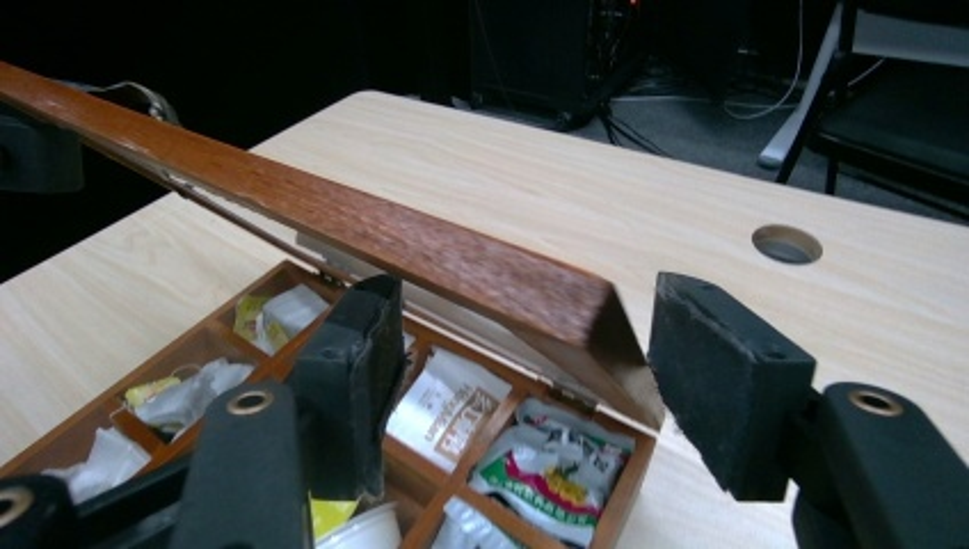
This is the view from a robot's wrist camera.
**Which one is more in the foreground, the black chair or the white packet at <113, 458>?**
The white packet

